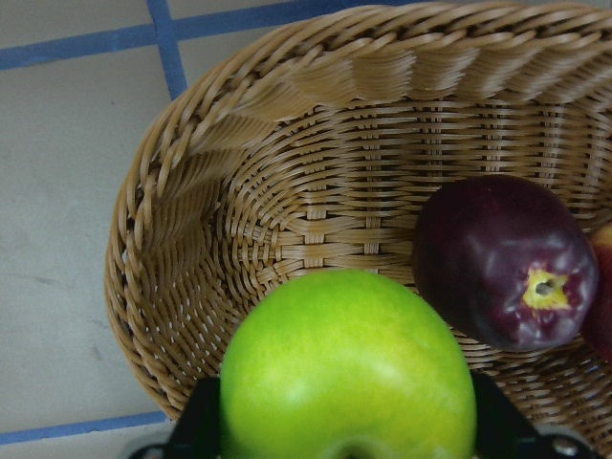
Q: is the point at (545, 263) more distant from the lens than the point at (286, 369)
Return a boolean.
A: true
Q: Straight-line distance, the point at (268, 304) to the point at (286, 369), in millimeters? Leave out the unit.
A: 28
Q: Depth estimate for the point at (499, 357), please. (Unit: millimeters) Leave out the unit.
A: 292
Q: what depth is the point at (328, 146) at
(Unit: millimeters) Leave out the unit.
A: 236
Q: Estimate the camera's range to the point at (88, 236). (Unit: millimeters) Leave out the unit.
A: 259
